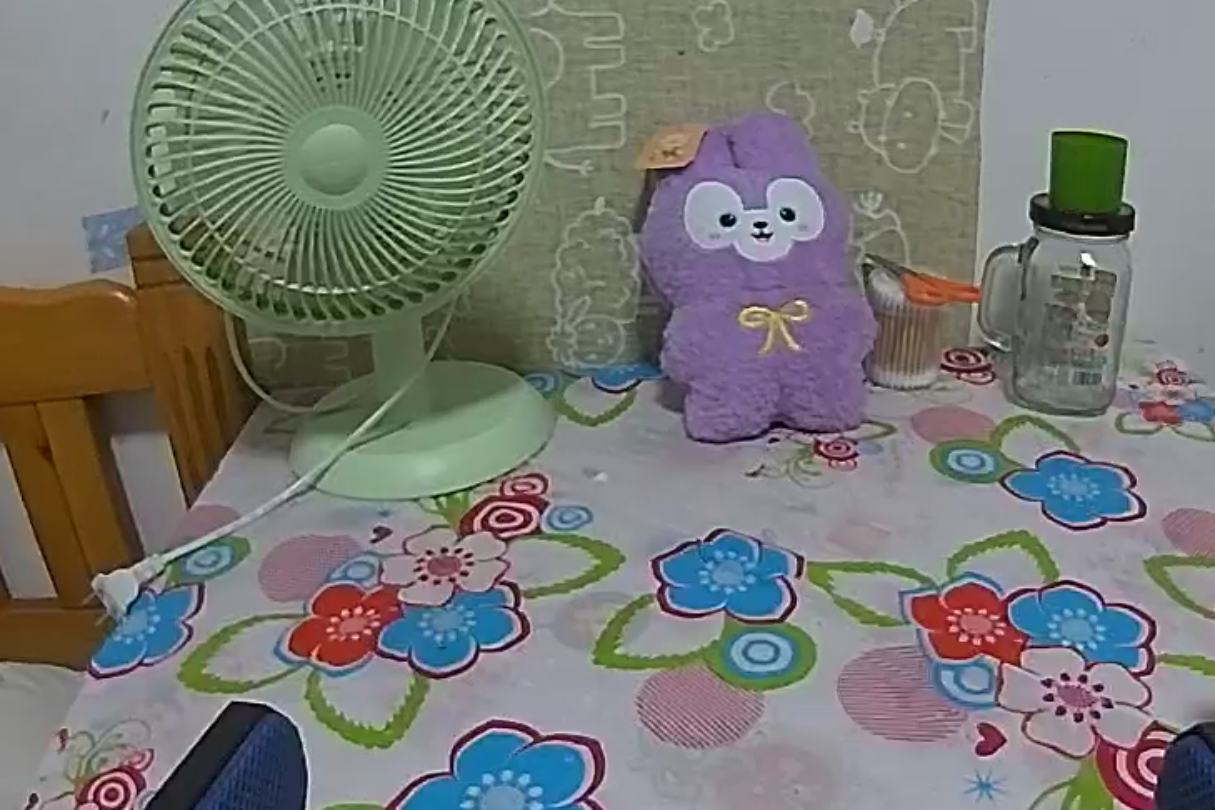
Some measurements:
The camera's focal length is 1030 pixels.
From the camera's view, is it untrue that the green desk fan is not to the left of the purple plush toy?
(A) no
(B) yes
B

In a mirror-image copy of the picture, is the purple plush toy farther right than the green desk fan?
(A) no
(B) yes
A

